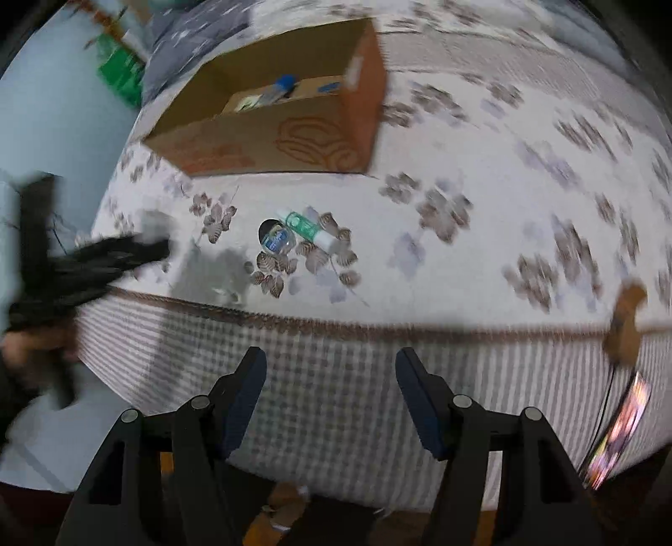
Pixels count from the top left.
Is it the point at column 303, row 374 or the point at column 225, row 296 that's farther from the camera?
The point at column 225, row 296
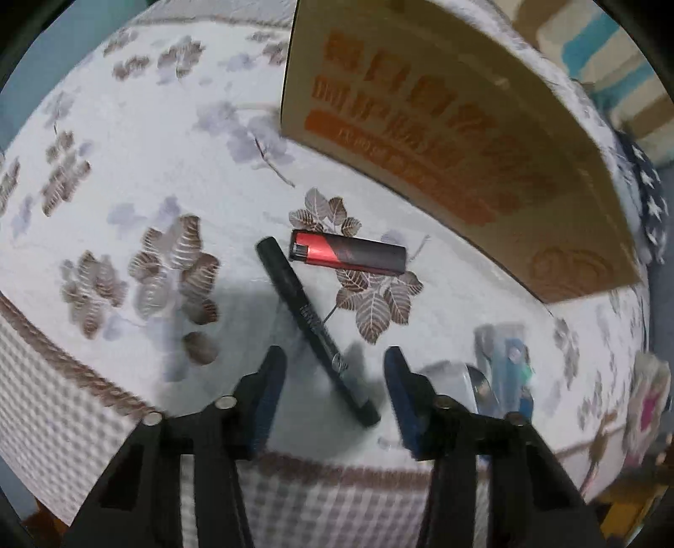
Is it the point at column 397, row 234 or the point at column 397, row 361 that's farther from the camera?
The point at column 397, row 234
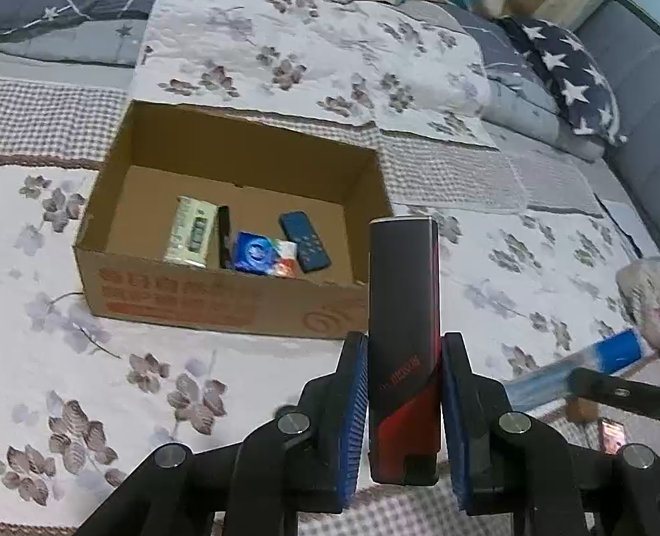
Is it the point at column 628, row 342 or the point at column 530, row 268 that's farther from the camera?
The point at column 530, row 268
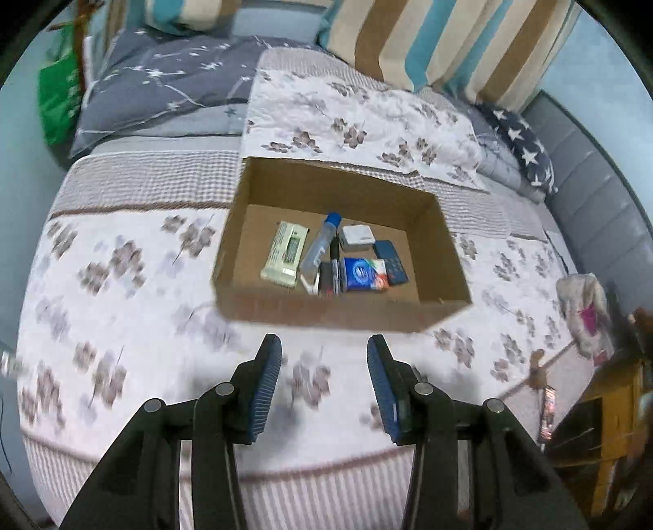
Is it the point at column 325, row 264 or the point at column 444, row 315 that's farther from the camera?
The point at column 325, row 264
